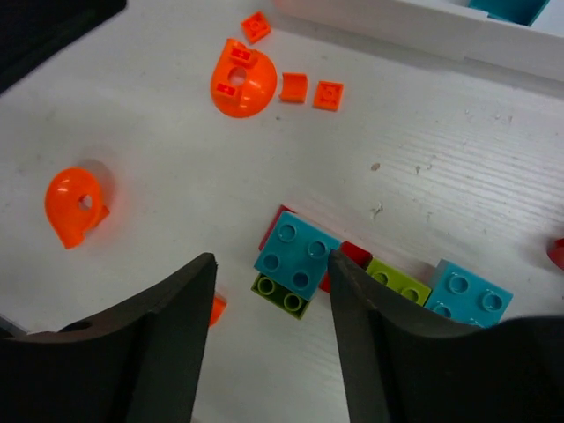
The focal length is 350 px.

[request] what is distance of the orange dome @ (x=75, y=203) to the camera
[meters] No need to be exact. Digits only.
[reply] 0.24
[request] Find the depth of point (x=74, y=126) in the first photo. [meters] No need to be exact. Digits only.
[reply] 0.26
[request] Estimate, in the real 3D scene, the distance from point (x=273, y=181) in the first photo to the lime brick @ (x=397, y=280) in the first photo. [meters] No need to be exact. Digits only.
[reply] 0.10
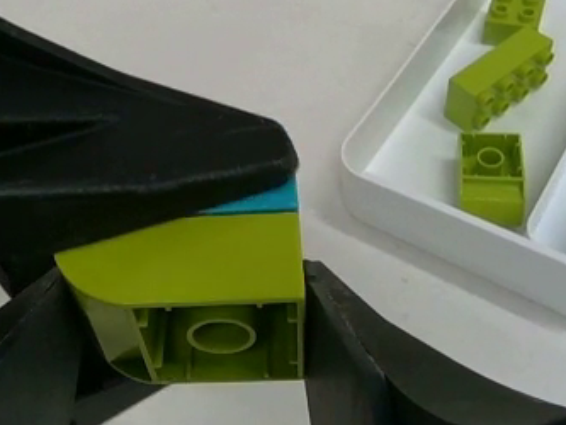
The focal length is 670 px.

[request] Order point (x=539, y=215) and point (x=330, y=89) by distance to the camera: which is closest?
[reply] point (x=539, y=215)
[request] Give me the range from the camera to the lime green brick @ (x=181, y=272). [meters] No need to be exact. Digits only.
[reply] 0.12
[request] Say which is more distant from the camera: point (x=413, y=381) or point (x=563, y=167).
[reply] point (x=563, y=167)
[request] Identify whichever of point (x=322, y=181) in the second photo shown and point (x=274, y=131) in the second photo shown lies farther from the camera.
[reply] point (x=322, y=181) in the second photo shown
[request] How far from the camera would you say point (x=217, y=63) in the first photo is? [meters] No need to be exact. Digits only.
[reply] 0.24
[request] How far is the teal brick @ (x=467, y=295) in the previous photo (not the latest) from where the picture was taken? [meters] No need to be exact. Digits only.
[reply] 0.16
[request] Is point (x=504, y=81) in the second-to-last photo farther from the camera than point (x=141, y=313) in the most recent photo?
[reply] Yes.
